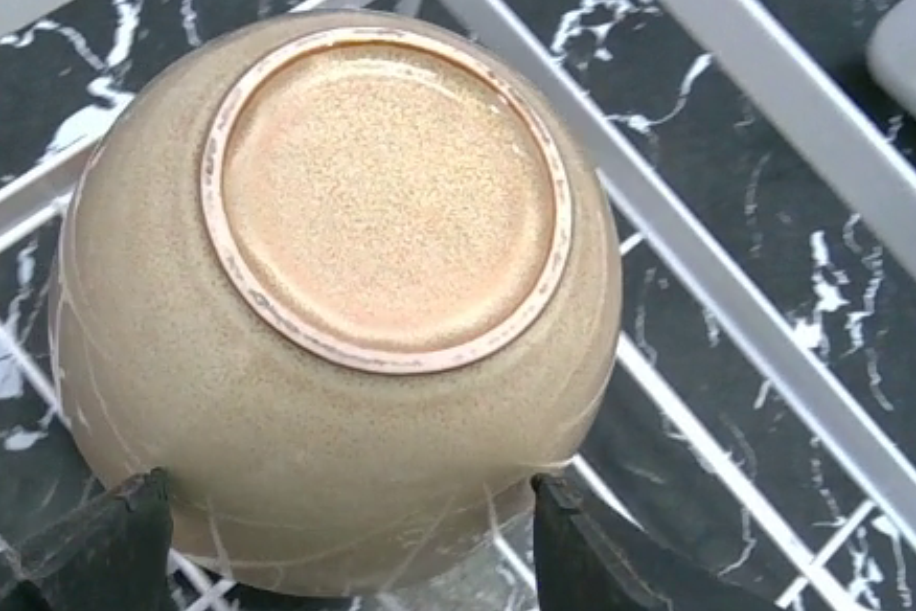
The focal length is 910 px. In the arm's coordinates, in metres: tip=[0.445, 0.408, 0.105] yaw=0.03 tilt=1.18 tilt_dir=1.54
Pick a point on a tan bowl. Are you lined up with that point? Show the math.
Tan bowl: at (344, 277)
Where the gripper would land, going straight down: (345, 497)
Gap right in the image ≈ -0.002 m
Gap up in the image ≈ 0.029 m
Image right, in the arm's axes = (cos(yaw), sin(yaw)) = (cos(0.03), sin(0.03)) = (1.000, 0.030)
Image up, in the arm's axes = (-sin(yaw), cos(yaw)) = (-0.030, 1.000)
Move = gap right × image right + gap up × image up = -0.002 × (1.000, 0.030) + 0.029 × (-0.030, 1.000) = (-0.003, 0.029) m
Target = tip + move = (0.445, 0.408) + (-0.003, 0.029) = (0.442, 0.437) m
Distance to move = √((-0.003)² + 0.029²) = 0.029 m
Lined up (within 0.02 m)? 0.029 ≥ 0.02, so no
